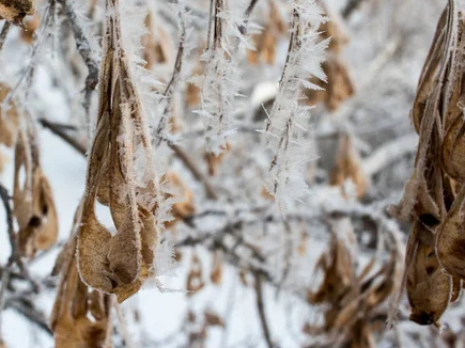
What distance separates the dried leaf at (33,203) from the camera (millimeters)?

226

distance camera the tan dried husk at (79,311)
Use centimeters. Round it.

20

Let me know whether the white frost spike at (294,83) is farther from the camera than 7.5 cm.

Yes

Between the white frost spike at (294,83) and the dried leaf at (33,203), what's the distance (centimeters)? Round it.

9

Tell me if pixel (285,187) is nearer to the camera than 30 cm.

Yes

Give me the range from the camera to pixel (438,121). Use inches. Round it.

7

